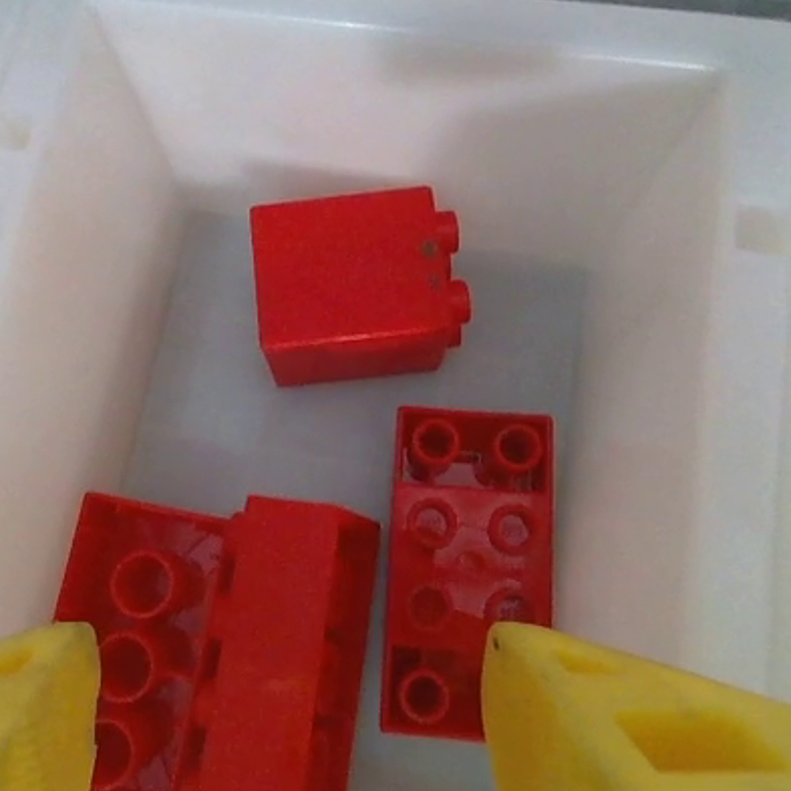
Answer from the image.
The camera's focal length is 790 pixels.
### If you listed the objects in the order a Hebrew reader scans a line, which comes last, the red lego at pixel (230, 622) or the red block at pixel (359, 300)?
The red lego.

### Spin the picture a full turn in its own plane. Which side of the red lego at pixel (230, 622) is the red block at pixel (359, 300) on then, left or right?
Right.

